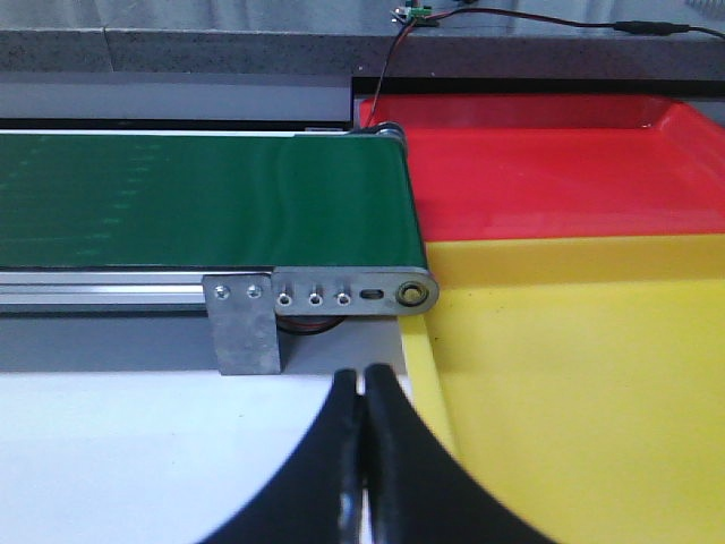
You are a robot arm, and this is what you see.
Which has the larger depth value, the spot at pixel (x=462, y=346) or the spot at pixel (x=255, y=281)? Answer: The spot at pixel (x=462, y=346)
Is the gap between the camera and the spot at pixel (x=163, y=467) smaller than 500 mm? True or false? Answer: True
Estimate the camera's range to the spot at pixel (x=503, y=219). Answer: 432 mm
